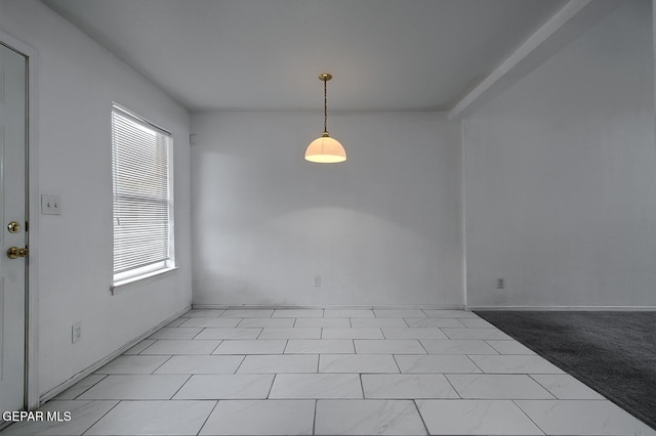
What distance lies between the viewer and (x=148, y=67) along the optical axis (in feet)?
9.76

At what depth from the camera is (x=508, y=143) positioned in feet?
13.7

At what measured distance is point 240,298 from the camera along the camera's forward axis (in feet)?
13.8

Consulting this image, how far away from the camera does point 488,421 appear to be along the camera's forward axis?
1.84 m

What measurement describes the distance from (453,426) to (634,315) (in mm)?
3758

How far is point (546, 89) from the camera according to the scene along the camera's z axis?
4.18 m

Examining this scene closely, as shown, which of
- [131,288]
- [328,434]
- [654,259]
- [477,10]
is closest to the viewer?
[328,434]

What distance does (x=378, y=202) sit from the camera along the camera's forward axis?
13.9 ft

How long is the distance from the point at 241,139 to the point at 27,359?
122 inches

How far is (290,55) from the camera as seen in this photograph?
2.74 meters

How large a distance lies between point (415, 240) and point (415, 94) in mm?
1849

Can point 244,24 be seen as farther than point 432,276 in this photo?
No

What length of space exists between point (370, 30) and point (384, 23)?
13 centimetres

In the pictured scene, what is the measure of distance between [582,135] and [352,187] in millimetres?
3165

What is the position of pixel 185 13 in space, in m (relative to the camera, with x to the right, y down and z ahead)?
(-1.00, -1.43, 2.18)

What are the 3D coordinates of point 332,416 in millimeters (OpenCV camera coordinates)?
(28, 1209, 1895)

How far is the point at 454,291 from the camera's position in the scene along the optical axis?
4.23m

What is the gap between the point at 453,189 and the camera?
167 inches

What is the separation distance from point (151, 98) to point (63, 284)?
207 cm

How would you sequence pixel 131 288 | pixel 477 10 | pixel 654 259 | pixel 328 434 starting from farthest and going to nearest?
pixel 654 259
pixel 131 288
pixel 477 10
pixel 328 434

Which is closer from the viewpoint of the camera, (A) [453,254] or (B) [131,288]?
(B) [131,288]

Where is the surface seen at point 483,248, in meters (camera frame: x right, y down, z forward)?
(2.08, 0.41, 4.17)

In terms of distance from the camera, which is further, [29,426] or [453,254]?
[453,254]
